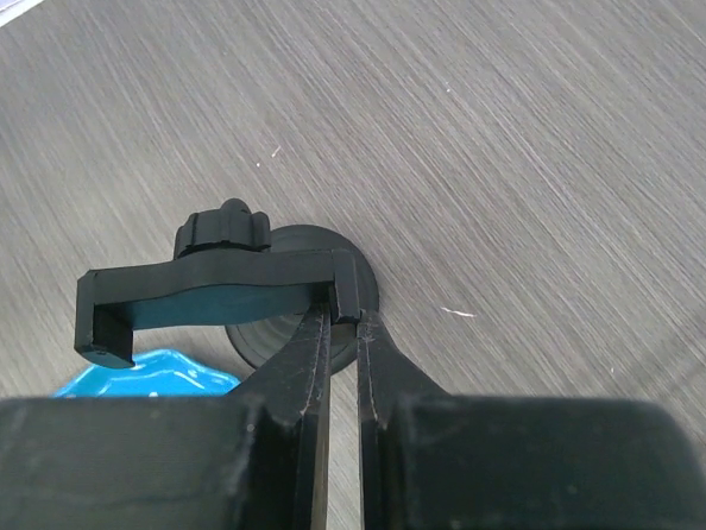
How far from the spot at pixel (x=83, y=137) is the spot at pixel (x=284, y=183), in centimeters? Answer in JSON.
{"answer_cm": 17.3}
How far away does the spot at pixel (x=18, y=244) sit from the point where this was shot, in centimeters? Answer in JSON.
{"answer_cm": 36.3}
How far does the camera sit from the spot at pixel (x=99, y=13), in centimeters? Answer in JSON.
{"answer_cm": 39.6}
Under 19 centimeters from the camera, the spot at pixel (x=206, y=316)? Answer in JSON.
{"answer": true}
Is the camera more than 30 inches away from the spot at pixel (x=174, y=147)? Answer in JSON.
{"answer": false}
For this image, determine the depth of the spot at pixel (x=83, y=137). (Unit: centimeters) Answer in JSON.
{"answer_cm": 37.6}
